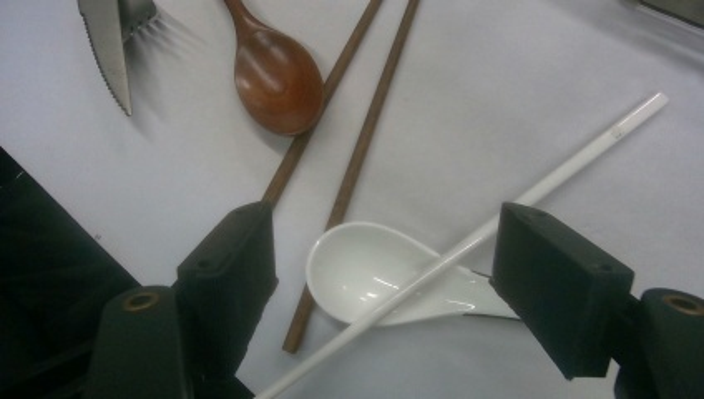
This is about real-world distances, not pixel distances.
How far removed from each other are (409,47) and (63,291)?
25.7 centimetres

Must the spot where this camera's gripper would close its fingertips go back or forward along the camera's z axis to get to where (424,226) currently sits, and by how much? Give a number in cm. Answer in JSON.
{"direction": "forward", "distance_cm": 5.5}

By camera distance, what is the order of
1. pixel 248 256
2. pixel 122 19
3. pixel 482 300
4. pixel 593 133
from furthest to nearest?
pixel 122 19 → pixel 593 133 → pixel 482 300 → pixel 248 256

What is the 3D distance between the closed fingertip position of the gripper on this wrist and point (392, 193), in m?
0.06

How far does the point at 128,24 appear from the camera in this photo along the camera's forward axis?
0.20 meters

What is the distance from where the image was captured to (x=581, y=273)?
0.07m

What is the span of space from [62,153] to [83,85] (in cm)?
4.1

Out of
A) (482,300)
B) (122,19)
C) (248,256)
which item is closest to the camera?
(248,256)

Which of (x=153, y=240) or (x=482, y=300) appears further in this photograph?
(x=153, y=240)

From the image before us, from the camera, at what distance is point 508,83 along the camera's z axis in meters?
0.18

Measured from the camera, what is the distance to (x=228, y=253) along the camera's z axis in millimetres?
74

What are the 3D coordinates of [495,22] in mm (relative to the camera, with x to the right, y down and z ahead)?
(75, -92, 186)

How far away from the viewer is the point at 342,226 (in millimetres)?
152

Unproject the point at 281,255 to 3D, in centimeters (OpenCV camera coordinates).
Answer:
(-3.3, 2.6, 17.1)

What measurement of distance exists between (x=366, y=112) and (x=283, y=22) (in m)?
0.07

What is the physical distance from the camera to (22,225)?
23.4cm

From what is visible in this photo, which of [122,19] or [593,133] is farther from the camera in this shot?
[122,19]

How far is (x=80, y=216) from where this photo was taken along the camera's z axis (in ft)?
0.61

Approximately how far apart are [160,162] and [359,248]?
0.12 m

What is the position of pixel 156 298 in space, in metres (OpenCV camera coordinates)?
(-0.035, 0.018, 0.065)

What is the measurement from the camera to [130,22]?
0.653ft

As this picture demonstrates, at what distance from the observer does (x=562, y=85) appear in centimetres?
17.5

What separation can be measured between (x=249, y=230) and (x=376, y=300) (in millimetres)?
82

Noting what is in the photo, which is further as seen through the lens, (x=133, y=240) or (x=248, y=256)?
(x=133, y=240)

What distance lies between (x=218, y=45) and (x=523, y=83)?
0.16 meters

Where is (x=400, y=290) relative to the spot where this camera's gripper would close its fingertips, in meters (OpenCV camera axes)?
(0.012, 0.029, 0.038)

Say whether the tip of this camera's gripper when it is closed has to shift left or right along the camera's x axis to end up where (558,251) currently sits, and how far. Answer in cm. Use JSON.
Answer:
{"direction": "right", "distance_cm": 3.4}
